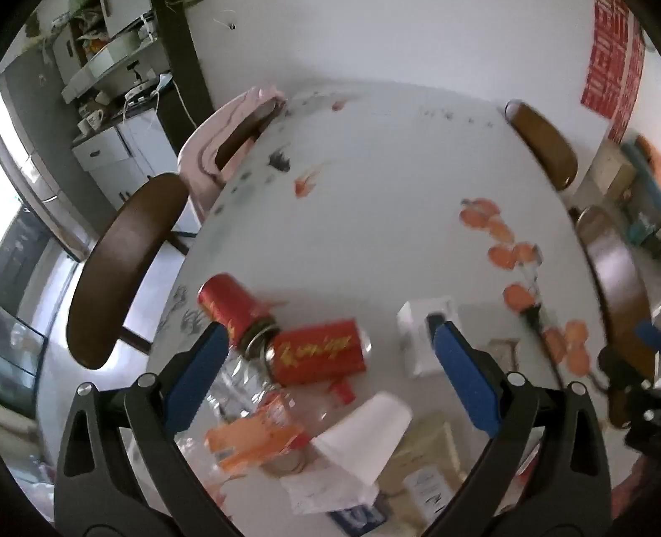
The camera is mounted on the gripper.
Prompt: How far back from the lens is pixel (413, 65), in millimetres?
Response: ~695 millimetres

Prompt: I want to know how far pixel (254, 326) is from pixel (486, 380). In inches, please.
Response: ~10.3 inches

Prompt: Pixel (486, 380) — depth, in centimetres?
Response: ~6.8 centimetres

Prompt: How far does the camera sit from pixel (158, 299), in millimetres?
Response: ~1256 millimetres

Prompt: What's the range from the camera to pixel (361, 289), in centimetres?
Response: ~39.1 centimetres

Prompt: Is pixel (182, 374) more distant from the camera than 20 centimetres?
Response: no

